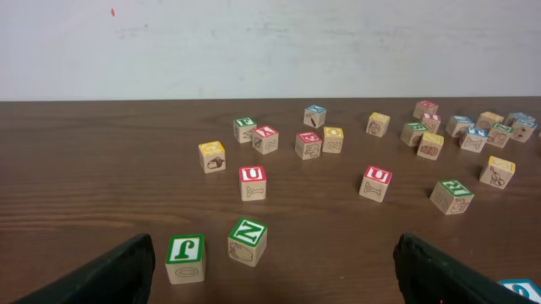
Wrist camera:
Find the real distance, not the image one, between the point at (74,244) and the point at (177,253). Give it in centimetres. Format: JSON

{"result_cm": 12.4}

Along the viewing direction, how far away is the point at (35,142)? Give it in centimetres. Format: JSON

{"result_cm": 43.0}

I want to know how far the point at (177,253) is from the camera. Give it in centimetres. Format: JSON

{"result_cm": 23.8}

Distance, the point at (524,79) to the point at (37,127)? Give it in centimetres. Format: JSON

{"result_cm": 106.9}

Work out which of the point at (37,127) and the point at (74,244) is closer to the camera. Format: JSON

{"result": "point at (74,244)"}

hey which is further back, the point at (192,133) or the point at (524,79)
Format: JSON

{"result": "point at (524,79)"}

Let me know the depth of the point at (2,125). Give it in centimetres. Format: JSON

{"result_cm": 46.8}

